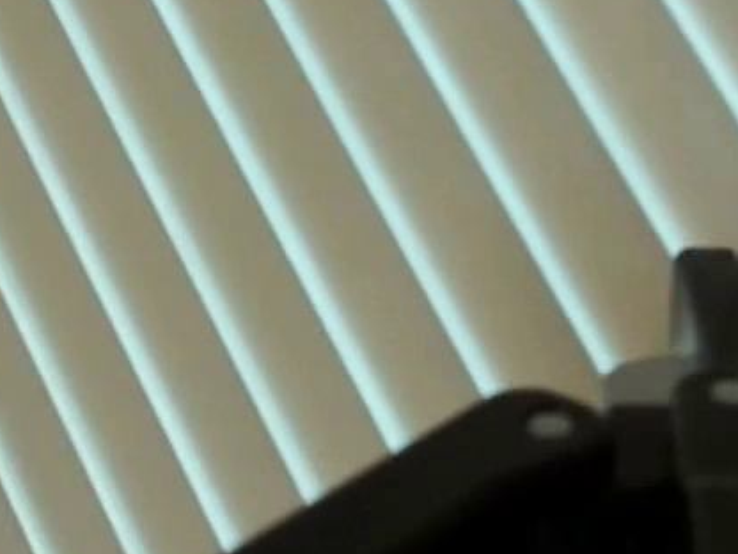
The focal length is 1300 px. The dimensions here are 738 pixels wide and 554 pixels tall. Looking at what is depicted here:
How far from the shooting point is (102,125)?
24.1cm

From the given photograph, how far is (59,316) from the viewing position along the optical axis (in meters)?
0.247

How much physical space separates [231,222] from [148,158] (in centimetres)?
2.1

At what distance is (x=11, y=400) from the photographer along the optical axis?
0.254 m

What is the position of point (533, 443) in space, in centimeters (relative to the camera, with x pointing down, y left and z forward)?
(1.5, -1.5, 11.6)

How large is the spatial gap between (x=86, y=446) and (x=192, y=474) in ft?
0.077

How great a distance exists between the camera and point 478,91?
20.5 centimetres

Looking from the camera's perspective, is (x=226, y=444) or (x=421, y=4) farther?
(x=226, y=444)

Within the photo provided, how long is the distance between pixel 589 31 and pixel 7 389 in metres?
0.131

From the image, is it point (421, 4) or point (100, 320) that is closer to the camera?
point (421, 4)

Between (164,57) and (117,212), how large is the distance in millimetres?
29

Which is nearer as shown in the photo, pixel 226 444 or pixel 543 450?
pixel 543 450

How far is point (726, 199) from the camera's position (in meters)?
0.187

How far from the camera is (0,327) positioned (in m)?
0.254

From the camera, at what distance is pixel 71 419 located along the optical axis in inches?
9.76

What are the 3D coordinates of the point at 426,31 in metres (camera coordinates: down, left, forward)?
(-0.040, -0.009, 0.209)

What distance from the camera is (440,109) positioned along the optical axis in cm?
20.9

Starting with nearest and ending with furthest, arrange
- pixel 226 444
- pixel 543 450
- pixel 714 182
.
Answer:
pixel 543 450 < pixel 714 182 < pixel 226 444

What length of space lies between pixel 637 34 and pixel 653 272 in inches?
1.42

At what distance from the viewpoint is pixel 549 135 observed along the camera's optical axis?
0.200 m

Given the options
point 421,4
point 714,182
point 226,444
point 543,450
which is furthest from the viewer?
point 226,444

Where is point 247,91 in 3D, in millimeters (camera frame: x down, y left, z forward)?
(-32, 21, 226)

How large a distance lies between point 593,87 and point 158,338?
9.1 cm
